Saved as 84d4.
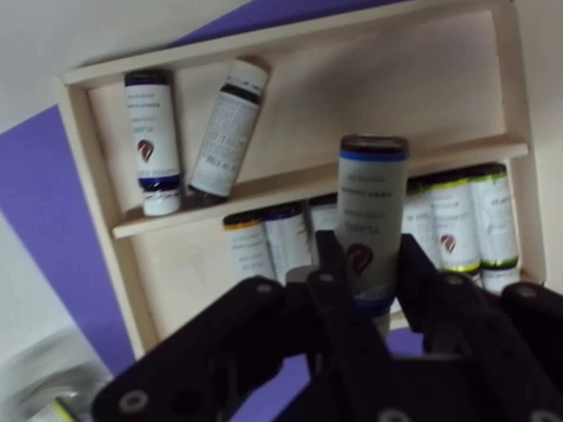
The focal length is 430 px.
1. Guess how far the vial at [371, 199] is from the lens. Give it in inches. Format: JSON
{"result_in": 5.8}
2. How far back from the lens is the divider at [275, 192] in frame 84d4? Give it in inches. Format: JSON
{"result_in": 9.7}
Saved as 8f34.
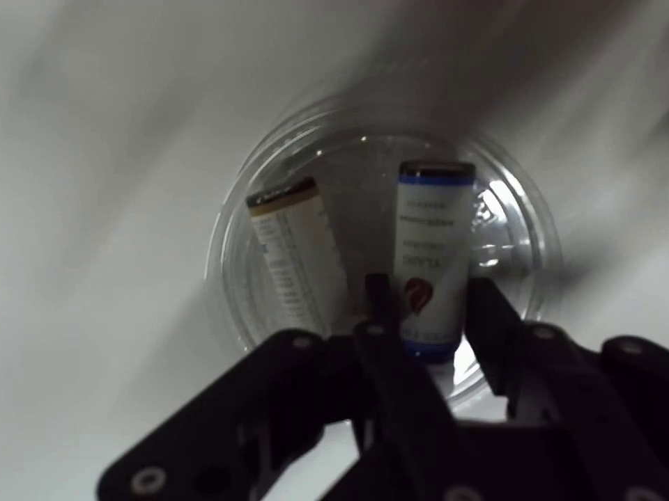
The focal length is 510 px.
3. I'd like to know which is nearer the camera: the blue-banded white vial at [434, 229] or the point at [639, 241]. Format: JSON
{"result": "blue-banded white vial at [434, 229]"}
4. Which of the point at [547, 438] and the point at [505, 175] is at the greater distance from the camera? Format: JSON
{"result": "point at [505, 175]"}
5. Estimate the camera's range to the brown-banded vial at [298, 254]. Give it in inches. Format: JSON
{"result_in": 6.5}
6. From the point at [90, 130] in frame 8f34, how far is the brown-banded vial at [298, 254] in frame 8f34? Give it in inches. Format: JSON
{"result_in": 3.6}
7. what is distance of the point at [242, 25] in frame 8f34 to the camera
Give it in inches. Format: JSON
{"result_in": 6.9}
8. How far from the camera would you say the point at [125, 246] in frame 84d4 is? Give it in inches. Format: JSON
{"result_in": 10.1}
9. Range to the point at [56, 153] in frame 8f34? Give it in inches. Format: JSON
{"result_in": 7.5}
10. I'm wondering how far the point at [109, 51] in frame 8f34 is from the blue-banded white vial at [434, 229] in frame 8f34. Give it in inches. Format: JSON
{"result_in": 5.1}
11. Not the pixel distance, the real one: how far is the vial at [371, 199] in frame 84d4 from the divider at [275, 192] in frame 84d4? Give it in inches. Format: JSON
{"result_in": 4.2}
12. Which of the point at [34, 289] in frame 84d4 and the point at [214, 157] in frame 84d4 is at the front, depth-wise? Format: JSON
{"result": "point at [214, 157] in frame 84d4"}
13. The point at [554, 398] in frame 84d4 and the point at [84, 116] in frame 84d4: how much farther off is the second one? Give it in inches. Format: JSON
{"result_in": 6.7}
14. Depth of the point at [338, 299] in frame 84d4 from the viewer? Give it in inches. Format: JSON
{"result_in": 4.4}
